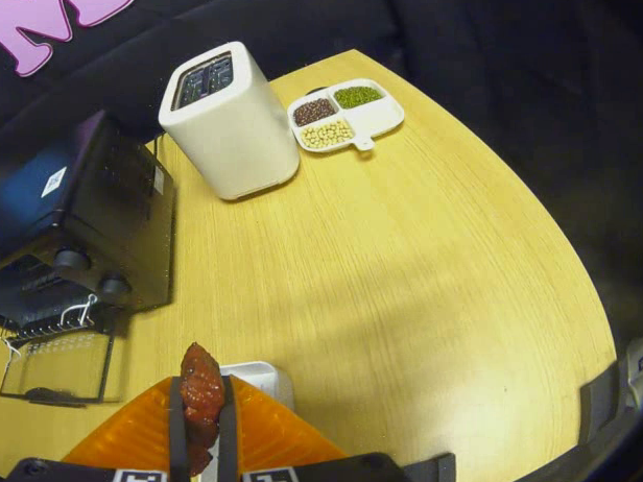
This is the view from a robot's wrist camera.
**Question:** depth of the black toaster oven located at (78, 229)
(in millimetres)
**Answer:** 246

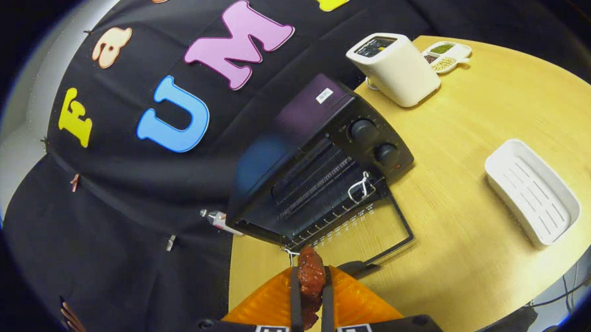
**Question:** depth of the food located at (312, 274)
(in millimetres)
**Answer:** 105

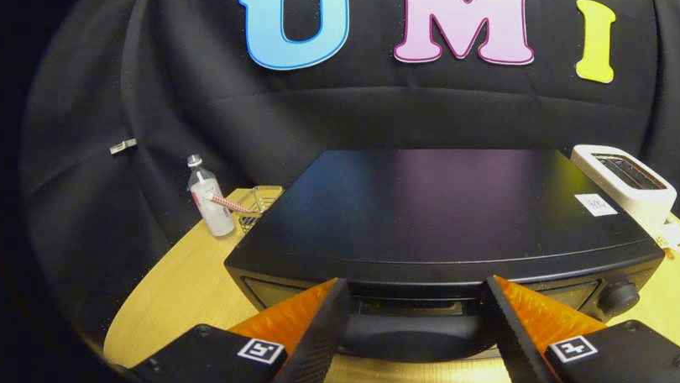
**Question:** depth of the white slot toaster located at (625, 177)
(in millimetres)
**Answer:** 223

